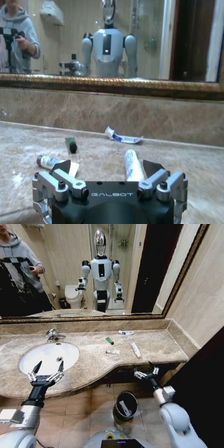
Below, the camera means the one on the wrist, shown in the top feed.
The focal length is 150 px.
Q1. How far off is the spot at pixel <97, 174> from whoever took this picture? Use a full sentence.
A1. From the viewpoint of this photo, the spot at pixel <97, 174> is 38.8 cm away.

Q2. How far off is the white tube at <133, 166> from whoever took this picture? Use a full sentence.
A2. From the viewpoint of this photo, the white tube at <133, 166> is 35.4 cm away.

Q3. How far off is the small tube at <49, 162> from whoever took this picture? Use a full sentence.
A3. From the viewpoint of this photo, the small tube at <49, 162> is 37.9 cm away.

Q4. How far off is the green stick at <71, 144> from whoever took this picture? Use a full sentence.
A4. From the viewpoint of this photo, the green stick at <71, 144> is 47.3 cm away.

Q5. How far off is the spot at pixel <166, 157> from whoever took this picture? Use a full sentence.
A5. From the viewpoint of this photo, the spot at pixel <166, 157> is 50.2 cm away.

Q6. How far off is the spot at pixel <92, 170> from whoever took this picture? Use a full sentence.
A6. From the viewpoint of this photo, the spot at pixel <92, 170> is 40.0 cm away.

